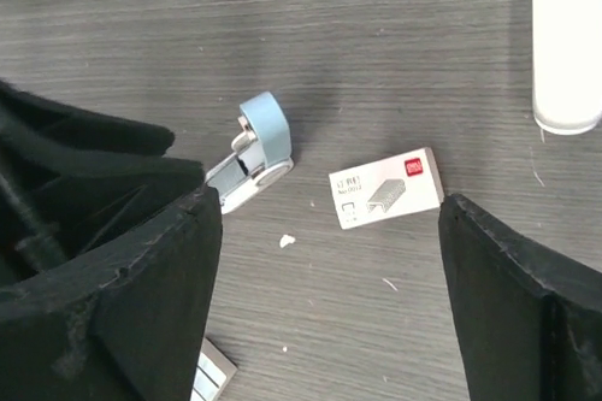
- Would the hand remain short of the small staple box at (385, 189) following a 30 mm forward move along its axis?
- yes
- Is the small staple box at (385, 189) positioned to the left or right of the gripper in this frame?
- right
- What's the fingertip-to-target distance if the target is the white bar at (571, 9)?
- 0.132 m
